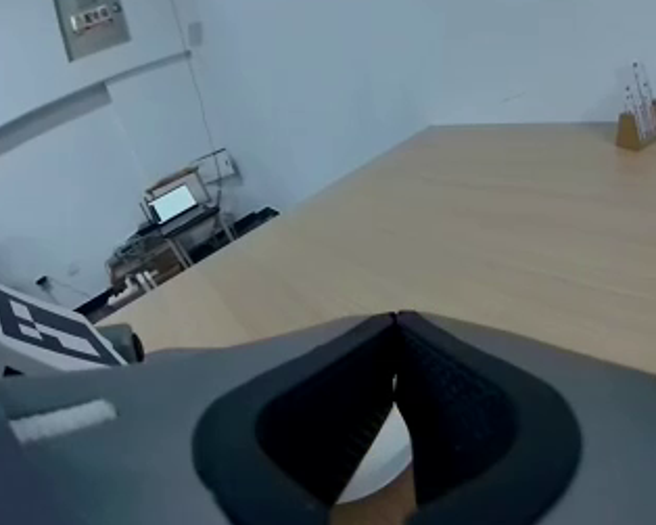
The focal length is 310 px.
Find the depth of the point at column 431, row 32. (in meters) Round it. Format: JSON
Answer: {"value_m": 0.56}
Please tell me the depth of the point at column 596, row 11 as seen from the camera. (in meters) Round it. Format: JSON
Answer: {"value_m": 0.28}
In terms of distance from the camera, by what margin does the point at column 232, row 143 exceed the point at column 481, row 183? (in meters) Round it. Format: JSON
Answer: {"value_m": 1.70}
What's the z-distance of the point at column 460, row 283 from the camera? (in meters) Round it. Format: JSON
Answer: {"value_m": 0.32}
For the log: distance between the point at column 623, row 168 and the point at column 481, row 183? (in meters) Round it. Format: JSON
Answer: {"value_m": 0.22}
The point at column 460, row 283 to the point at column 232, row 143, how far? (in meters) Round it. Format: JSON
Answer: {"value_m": 2.17}
